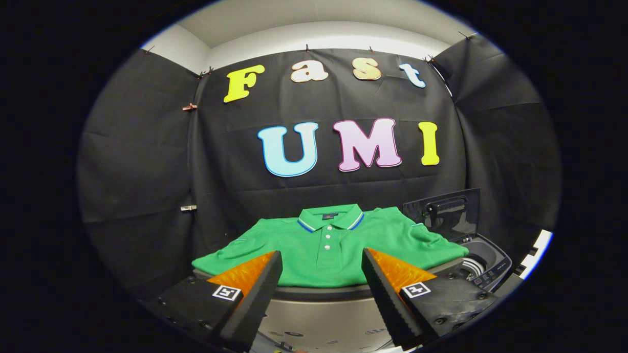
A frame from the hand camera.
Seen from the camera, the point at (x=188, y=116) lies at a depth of 83 centimetres.
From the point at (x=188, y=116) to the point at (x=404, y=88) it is 146 centimetres.
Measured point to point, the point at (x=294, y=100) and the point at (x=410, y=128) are 71 centimetres apart.
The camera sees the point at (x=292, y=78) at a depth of 87 centimetres.
